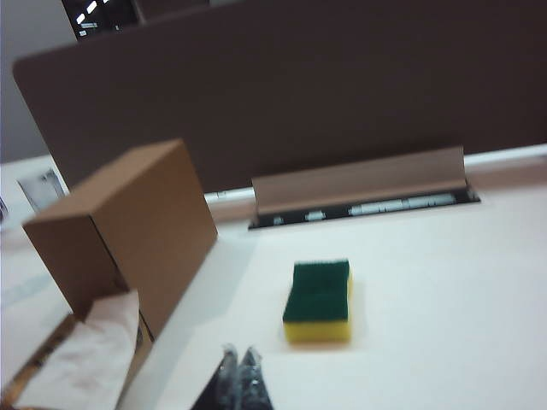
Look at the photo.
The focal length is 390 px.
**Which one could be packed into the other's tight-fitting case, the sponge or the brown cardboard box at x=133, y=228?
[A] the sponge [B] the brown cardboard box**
A

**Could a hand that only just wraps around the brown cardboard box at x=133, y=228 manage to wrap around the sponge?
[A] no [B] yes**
B

